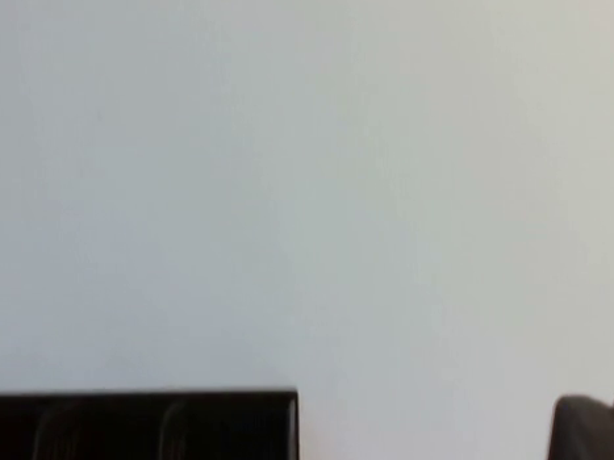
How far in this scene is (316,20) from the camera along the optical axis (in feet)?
1.993

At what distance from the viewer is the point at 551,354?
1.930ft

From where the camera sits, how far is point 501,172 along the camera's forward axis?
1.965ft

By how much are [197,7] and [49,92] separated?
0.426 feet

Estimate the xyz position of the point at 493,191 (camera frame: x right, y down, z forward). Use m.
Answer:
(0.139, -0.029, 0.598)

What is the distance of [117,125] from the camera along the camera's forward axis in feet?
1.977

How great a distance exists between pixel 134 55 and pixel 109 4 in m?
0.044

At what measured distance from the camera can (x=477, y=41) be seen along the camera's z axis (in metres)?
0.606

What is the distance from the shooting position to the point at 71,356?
594mm

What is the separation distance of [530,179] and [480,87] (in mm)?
78

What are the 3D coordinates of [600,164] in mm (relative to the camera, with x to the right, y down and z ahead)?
(217, -48, 599)

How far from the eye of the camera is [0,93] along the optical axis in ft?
1.985

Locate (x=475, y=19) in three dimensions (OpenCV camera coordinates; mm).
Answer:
(126, -159, 607)

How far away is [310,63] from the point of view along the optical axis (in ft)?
1.985

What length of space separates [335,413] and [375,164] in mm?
187

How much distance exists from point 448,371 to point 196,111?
0.271 metres

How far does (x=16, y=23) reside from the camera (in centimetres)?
60.9

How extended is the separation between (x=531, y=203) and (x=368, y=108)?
0.140 m
